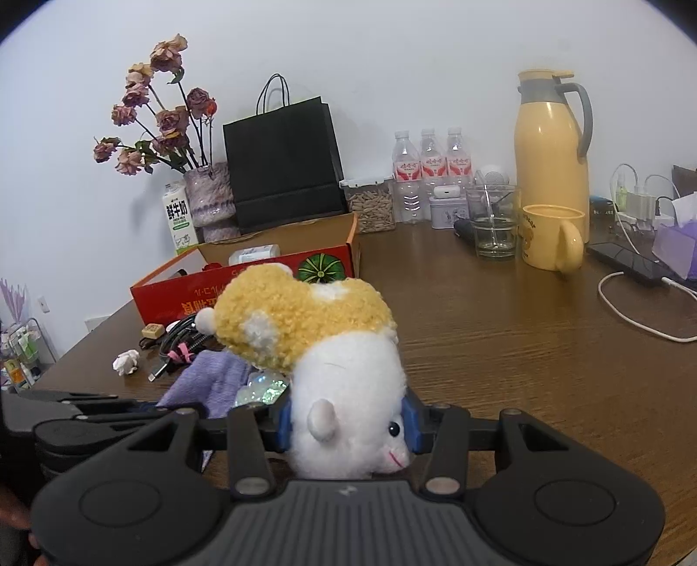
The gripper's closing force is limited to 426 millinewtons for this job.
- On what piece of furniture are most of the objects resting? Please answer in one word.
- Table
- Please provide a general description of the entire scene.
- A black gripper with blue pads holds a yellow and white stuffed animal in front of a brown table. Behind it are a red box, a vase of dried-looking flowers, a black paper bag, clear bottles and a yellow pitcher with a matching mug. A pale wall forms the background, and white cables lie on the right.
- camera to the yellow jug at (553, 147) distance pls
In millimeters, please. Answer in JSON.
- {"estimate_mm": 390}
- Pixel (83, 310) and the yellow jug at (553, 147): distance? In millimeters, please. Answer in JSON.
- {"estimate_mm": 1683}
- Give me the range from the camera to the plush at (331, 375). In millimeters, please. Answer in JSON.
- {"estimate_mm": 122}
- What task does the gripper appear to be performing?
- The gripper appears to be picking up or moving a soft toy.
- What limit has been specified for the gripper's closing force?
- 426 millinewtons
